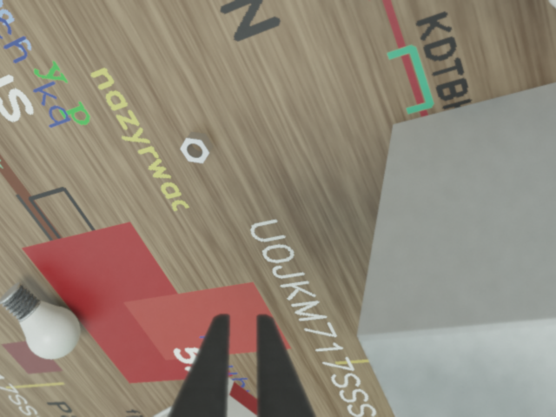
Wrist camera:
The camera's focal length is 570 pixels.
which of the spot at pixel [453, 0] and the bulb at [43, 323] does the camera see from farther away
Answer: The bulb at [43, 323] is further away.
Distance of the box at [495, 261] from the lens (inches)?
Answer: It's roughly 4.6 inches from the lens.
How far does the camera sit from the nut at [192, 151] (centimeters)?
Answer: The depth is 20.8 centimeters.
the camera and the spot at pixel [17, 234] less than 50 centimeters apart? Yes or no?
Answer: yes
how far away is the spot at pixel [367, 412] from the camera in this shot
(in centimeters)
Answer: Depth: 27.9 centimeters.
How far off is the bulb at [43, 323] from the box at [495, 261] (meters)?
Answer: About 0.224 meters apart.
